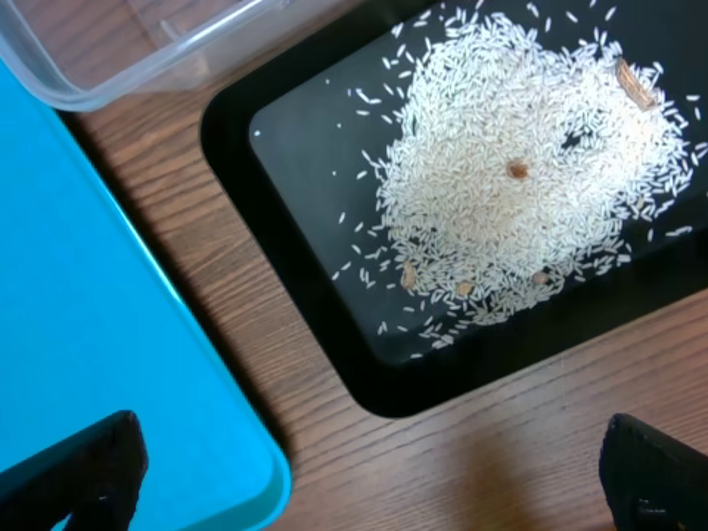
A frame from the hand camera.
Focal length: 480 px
The 3D distance between the surface at <598, 328> and the surface at <133, 126> comes to 10.9 in.
Subtracting the depth of the surface at <106, 465> from that of the surface at <670, 360> gives 7.7 in.
Straight-line distance, the surface at <99, 155> to the surface at <530, 478>: 13.0 in.
The picture puts the surface at <530, 478> at a depth of 12.3 in.
The surface at <99, 155> lies at roughly 10.7 in from the camera.
By my estimate, the surface at <133, 126> is 10.4 in from the camera.
Looking through the camera, the surface at <424, 98> is about 9.7 in away.
